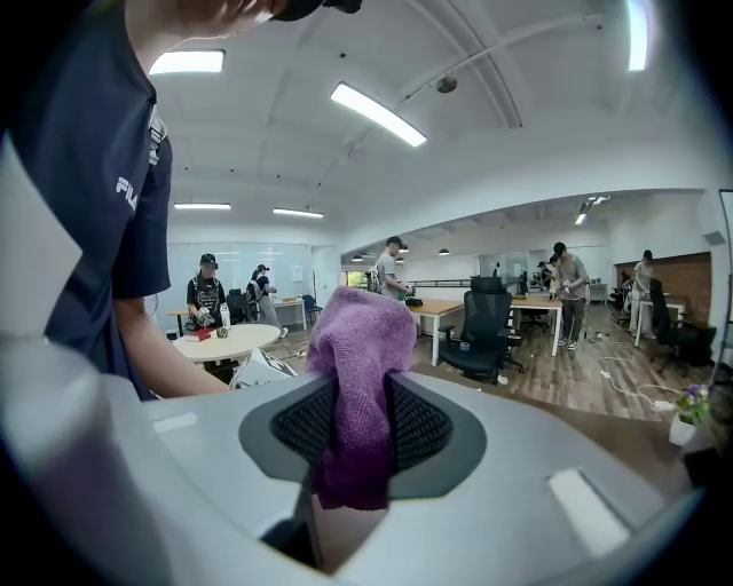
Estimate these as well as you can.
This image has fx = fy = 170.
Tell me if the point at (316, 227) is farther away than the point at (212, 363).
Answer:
Yes
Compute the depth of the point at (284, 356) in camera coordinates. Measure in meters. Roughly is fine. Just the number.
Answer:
2.6
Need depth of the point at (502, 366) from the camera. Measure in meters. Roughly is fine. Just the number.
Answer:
1.2
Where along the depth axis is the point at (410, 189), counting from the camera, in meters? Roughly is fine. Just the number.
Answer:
3.3
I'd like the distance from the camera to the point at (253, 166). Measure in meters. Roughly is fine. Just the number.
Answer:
2.9
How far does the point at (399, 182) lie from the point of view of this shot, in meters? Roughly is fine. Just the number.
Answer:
3.5
